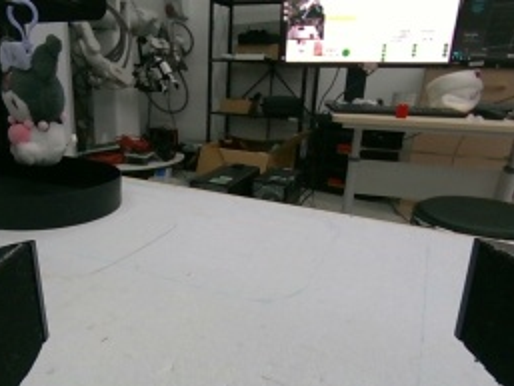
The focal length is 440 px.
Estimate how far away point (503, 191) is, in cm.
161.5
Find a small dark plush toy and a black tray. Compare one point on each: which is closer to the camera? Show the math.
Small dark plush toy: at (31, 87), depth ~ 41.8 cm
Black tray: at (19, 203), depth ~ 35.9 cm
Compare the depths: 35.9 < 41.8
Closer: black tray
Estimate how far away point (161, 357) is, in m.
0.21
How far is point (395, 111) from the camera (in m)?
1.41
